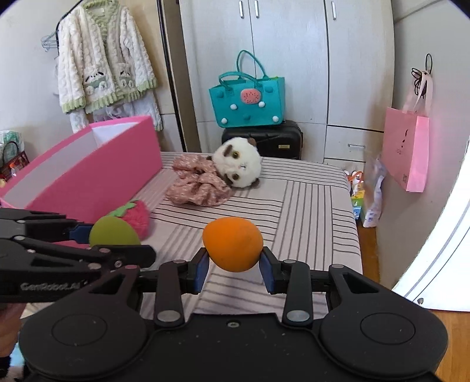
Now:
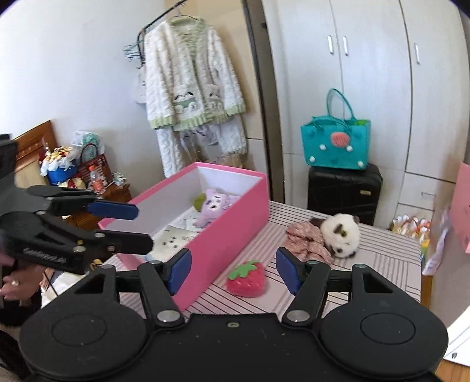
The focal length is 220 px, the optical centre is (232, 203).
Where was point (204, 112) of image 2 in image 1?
[115, 91]
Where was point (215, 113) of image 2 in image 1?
[126, 91]
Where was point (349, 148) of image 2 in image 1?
[261, 104]
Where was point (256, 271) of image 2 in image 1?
[135, 209]
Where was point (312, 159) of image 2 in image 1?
[224, 120]
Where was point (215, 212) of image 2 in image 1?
hidden
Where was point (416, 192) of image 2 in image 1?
[342, 144]
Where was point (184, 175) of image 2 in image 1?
[80, 138]
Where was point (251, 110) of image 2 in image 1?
[164, 85]
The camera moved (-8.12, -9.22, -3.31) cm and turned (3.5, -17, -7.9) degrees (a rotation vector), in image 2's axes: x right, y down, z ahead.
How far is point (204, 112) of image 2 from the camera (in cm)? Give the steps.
In image 1: (115, 91)
Lens distortion: too large to triangulate
Depth ≈ 110.1 cm
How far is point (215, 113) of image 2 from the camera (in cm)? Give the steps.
In image 1: (126, 91)
Lens distortion: too large to triangulate
Depth ≈ 116.2 cm
